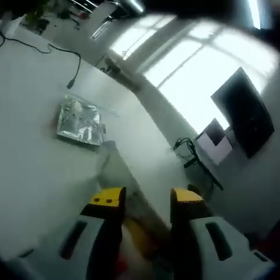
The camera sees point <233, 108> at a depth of 64.0 cm.
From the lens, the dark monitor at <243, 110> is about 62.4 cm away.
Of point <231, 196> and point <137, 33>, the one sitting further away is point <137, 33>.
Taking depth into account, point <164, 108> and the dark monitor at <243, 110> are 107.0 cm apart.
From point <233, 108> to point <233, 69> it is 93.7 cm.
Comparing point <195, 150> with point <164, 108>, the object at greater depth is point <164, 108>.
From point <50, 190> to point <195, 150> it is 76.2 cm.
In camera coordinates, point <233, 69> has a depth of 102.7 cm.
